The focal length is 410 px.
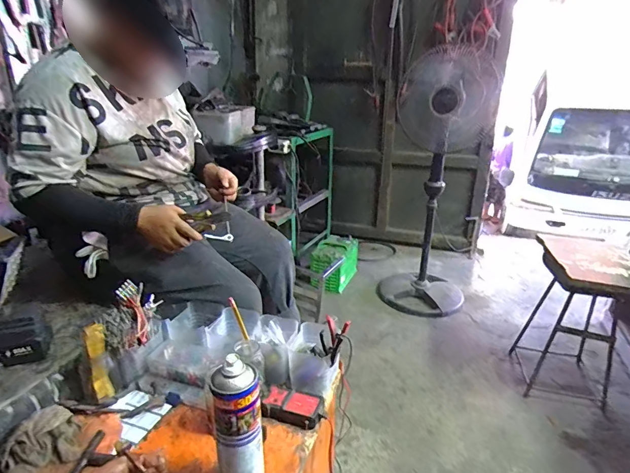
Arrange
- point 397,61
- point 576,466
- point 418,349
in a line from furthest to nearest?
point 397,61, point 418,349, point 576,466

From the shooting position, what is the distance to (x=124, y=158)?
2.964ft

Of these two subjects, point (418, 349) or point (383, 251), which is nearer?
point (418, 349)

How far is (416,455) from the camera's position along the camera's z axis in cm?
121.4

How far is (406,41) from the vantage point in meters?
2.25

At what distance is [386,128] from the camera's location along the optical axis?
2531mm

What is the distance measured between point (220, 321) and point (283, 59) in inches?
86.96

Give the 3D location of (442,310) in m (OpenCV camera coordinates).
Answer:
(0.593, 0.345, 1.896)

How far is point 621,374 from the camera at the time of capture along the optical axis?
1.58m

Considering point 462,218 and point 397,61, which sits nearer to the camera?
point 397,61

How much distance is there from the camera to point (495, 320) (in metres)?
1.89

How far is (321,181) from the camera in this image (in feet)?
8.42

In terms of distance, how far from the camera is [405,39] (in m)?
2.25

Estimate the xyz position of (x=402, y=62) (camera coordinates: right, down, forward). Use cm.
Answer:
(48.4, -96.2, 225.7)

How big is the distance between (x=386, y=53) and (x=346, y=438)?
199.7 cm

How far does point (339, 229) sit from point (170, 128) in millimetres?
1827

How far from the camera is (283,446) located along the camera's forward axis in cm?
67.7

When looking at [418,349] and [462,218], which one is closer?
[418,349]

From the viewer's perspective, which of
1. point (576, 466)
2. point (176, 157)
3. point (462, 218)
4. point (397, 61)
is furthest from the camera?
point (462, 218)

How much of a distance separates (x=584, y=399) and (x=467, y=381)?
0.40m

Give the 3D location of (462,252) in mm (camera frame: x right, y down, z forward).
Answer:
(920, 99, 2537)

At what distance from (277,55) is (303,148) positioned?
27.16 inches

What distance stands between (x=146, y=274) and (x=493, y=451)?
3.653 ft
